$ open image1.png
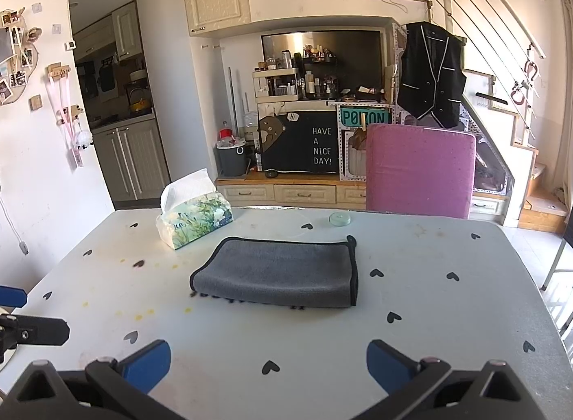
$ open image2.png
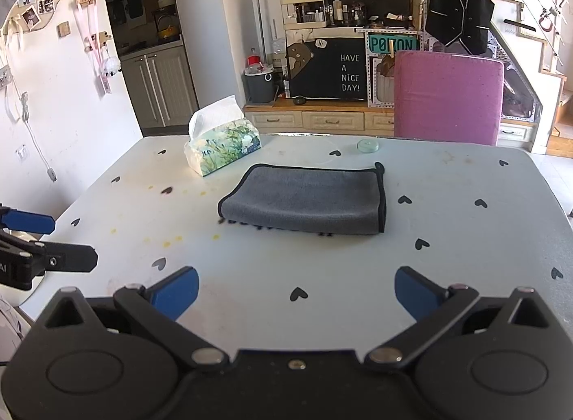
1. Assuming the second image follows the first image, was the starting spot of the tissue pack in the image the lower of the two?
yes
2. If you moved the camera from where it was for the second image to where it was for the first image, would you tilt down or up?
up
